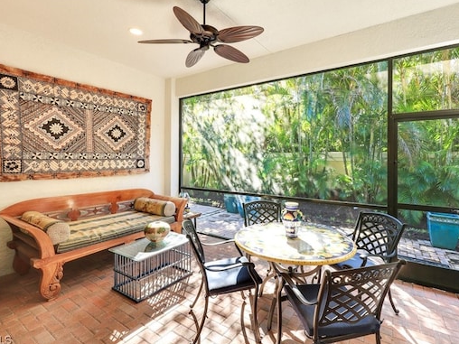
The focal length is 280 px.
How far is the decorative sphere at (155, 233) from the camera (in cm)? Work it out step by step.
Endpoints: (144, 231), (170, 231)
Physical size ≈ 27.9 cm
Apparent size = 170 - 144 = 26 px
Distance from the camera = focal length × physical size / apparent size = 280 × 27.9 / 26 = 300.5 cm
